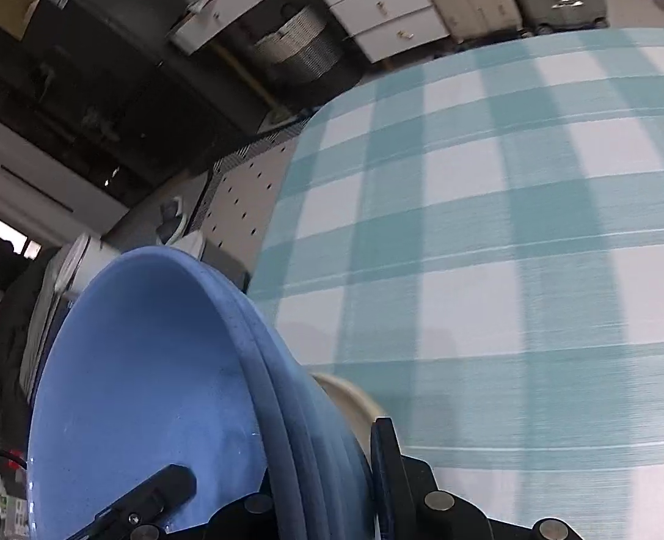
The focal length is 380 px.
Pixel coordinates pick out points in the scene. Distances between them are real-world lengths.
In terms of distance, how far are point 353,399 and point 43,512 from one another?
0.199 metres

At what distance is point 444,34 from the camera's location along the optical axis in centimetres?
121.7

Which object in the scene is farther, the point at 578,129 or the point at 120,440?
the point at 578,129

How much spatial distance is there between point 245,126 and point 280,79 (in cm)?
31.7

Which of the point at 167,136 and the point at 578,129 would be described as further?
the point at 167,136

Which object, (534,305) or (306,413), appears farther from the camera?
(534,305)

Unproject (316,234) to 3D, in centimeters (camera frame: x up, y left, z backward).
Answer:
(3.7, 1.6, -39.8)

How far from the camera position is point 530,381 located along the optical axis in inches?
8.07

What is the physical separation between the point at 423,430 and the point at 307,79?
1.624m

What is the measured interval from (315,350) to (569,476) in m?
0.223

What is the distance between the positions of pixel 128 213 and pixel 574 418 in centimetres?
309.3

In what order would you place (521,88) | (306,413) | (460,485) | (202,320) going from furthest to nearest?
(521,88) > (460,485) > (202,320) > (306,413)

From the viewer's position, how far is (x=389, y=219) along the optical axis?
34.9 cm

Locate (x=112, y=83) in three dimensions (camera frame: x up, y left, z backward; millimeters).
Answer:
(1020, 1109, -1523)

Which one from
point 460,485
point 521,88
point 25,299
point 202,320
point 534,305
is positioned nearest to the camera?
point 202,320

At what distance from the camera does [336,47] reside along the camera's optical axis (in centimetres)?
146.2

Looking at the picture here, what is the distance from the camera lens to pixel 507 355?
222mm

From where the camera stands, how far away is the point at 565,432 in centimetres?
17.5

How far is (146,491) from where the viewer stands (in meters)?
0.129

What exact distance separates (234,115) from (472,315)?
181.3 centimetres

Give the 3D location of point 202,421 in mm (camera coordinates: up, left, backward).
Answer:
(-69, 62, -158)

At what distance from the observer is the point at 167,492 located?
0.136 m

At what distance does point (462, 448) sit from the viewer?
0.677 feet
